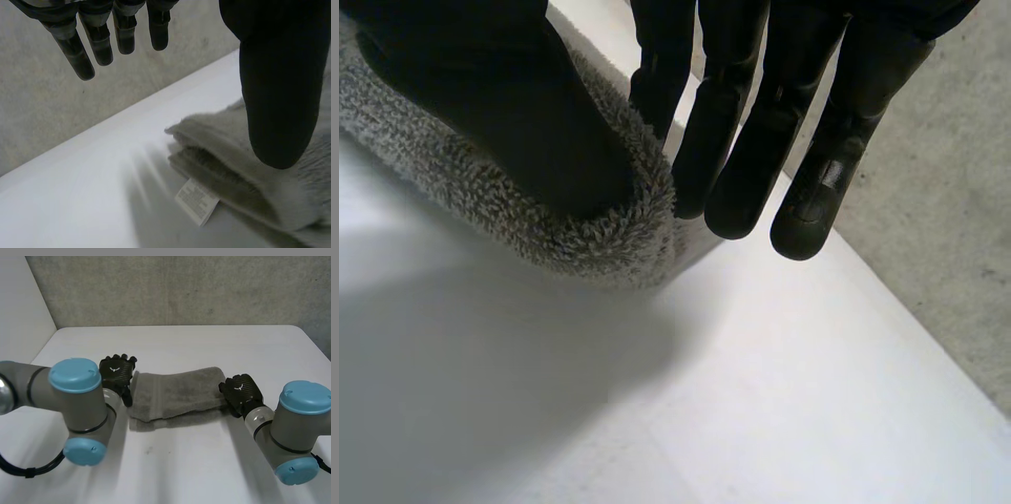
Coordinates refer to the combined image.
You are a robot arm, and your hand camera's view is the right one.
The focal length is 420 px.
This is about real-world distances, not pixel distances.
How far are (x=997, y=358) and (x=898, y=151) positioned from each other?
30.6 centimetres

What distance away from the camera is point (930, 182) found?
55.2 cm

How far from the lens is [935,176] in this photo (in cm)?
54.8

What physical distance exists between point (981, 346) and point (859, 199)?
255mm

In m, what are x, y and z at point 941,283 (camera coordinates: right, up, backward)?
(0.372, -0.049, -0.565)

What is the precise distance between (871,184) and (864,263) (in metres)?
0.112

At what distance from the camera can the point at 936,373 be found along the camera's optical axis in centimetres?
52.3

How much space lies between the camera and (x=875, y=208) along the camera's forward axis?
589mm

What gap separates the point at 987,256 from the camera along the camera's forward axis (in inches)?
21.05

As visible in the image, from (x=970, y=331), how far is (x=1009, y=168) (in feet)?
0.716

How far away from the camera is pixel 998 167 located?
514 mm

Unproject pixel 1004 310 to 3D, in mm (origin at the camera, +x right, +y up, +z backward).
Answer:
(436, -82, -536)

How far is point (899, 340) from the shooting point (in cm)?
52.7

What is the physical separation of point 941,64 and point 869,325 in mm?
347

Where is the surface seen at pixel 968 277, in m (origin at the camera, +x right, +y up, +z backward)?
(0.398, -0.039, -0.549)

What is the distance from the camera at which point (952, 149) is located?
53.4 centimetres

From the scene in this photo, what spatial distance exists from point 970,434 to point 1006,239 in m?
0.246

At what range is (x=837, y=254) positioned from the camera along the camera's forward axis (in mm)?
557
